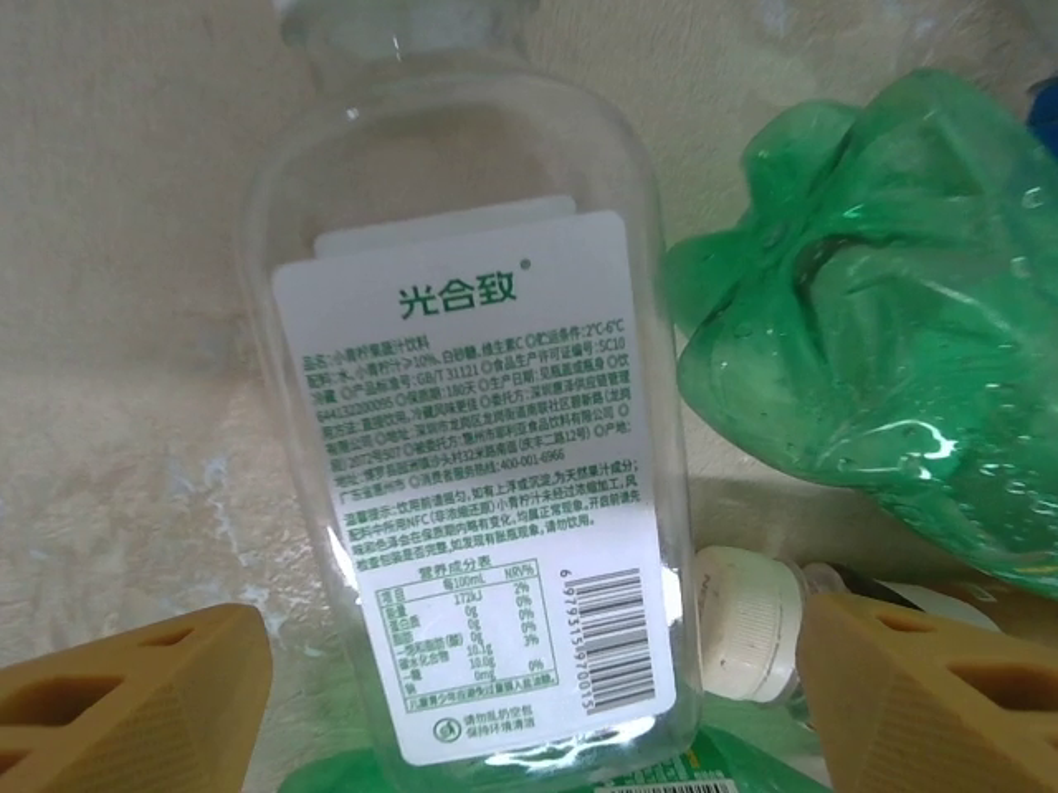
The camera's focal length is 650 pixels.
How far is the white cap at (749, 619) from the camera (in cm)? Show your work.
Physical span ≈ 3.1 cm
Endpoints: (749, 550), (749, 701)
Apparent span = 701 - 550 = 151 px
Distance from the camera = focal length · physical span / apparent span = 650 · 3.1 / 151 = 13.3 cm
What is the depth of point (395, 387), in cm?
9.9
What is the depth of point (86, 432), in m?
0.136
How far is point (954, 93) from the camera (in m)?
0.088
